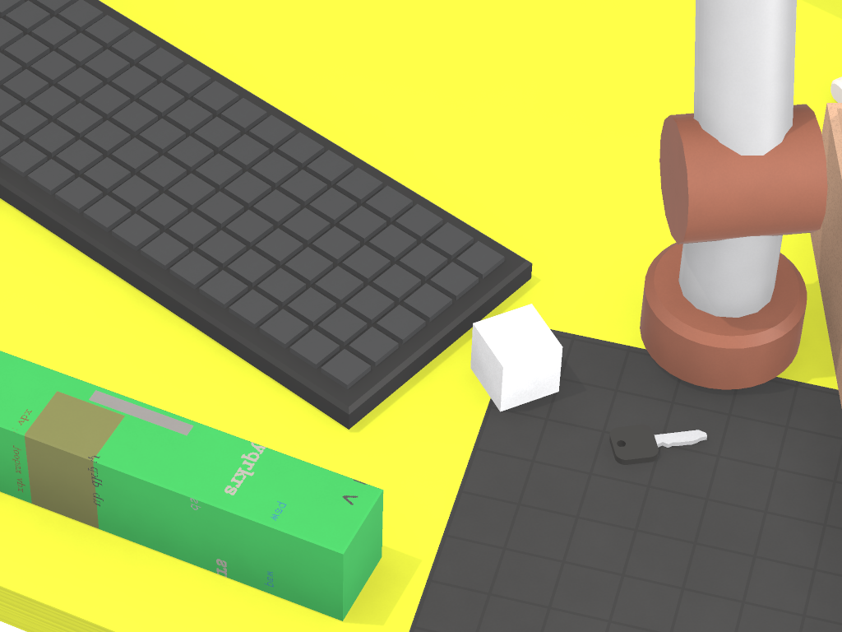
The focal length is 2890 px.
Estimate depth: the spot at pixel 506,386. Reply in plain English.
Its depth is about 130 centimeters.
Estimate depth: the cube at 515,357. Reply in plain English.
Its depth is about 129 centimeters.
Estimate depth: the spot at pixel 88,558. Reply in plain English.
Its depth is about 125 centimeters.
